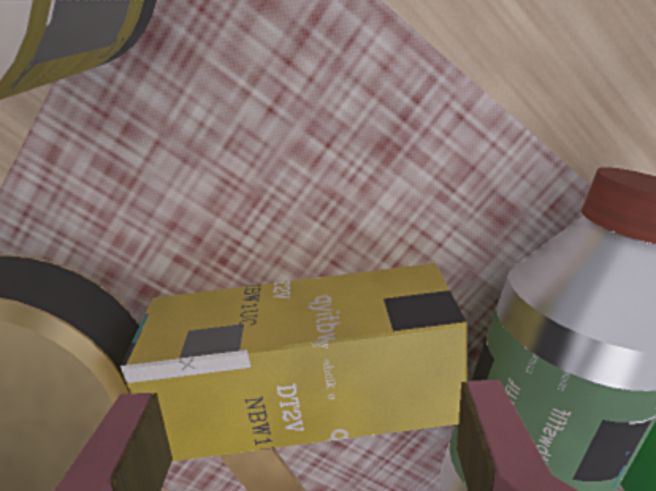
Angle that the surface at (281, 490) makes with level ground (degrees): 0
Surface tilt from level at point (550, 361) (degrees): 47
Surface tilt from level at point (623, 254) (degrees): 46
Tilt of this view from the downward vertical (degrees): 24
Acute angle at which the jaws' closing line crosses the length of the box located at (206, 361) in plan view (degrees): 3
